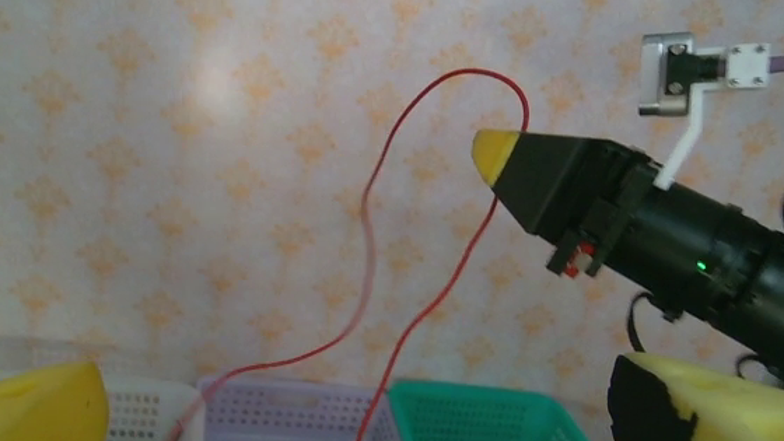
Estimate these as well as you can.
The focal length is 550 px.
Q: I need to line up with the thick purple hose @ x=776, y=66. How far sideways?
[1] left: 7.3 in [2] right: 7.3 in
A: 2
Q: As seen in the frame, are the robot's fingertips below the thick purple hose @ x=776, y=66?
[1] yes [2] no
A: 1
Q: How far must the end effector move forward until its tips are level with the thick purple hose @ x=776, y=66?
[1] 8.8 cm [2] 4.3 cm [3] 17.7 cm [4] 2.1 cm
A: 3
